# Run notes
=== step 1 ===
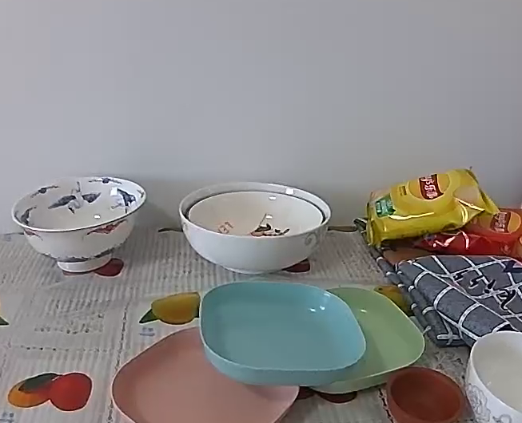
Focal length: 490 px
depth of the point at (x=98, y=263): 61.6 centimeters.
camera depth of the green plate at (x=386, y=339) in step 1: 48.6 centimeters.
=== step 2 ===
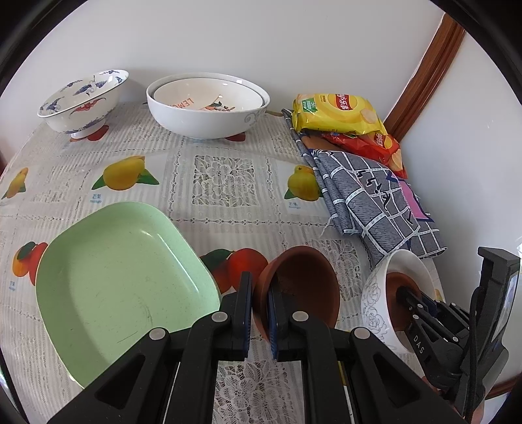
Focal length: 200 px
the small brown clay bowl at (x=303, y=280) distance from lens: 13.4 centimeters.
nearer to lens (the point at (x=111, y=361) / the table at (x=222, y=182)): The point at (x=111, y=361).
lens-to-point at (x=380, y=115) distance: 45.5 centimeters.
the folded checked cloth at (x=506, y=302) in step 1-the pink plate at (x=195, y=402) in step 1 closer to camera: The pink plate.
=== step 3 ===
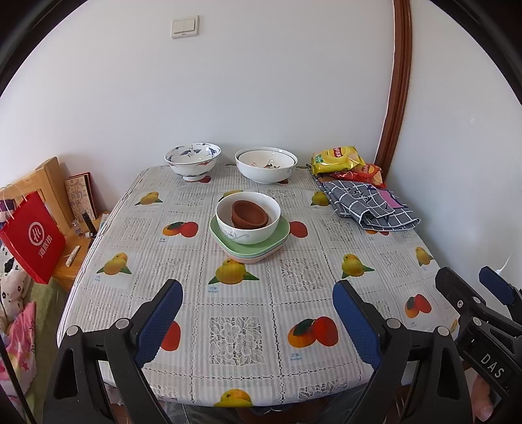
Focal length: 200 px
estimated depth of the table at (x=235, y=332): 26.9 centimeters.
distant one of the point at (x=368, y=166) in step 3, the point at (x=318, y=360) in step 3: The point at (x=368, y=166) in step 3.
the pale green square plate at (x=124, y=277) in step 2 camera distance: 13.7 centimeters.
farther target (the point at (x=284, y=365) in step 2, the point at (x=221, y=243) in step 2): The point at (x=221, y=243) in step 2.
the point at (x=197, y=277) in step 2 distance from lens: 14.5 centimeters.
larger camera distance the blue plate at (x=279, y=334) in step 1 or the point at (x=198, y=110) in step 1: The point at (x=198, y=110) in step 1.
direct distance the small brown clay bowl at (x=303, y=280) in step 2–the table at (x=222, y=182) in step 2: 16.0 centimeters.
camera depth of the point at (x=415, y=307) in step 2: 14.9 centimeters.
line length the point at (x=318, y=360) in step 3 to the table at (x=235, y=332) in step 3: 13.3 centimeters.
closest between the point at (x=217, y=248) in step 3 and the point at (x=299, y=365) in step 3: The point at (x=299, y=365) in step 3.
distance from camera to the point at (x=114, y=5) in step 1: 63.3 centimeters.
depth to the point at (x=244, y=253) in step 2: 20.0 centimeters.
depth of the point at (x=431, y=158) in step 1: 78.4 centimeters.
